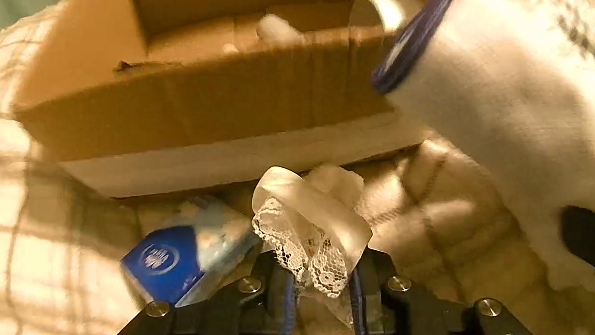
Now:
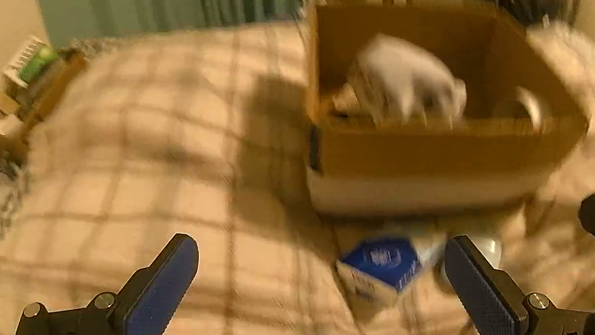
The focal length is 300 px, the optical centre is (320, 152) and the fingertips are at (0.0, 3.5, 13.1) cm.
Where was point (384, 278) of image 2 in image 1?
[155, 286]
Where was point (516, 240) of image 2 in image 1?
[388, 213]
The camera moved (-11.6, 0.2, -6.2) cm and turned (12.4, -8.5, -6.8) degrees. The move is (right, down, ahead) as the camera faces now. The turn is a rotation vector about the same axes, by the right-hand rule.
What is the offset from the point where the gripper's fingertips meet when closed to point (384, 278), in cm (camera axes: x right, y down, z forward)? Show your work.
Same point in image 1: (155, 286)
Lens distortion: too large to triangulate
Depth: about 17.7 cm
Right of the camera: about 4.1 cm
Down from the camera: about 8.1 cm
Offset = (right, down, depth) - fingertips = (4.1, 8.1, 17.7) - (0.0, 3.5, 13.1) = (4.1, 4.6, 4.6) cm
Between the fingers? no
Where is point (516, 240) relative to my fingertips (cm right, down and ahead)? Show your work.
Same point in image 1: (388, 213)
Lens distortion: too large to triangulate
Depth: about 21.4 cm
Right of the camera: about 17.2 cm
Down from the camera: about 7.7 cm
Offset = (right, down, depth) - fingertips = (17.2, 7.7, 21.4) - (0.0, 3.5, 13.1) = (17.2, 4.2, 8.3) cm
Between the fingers? no
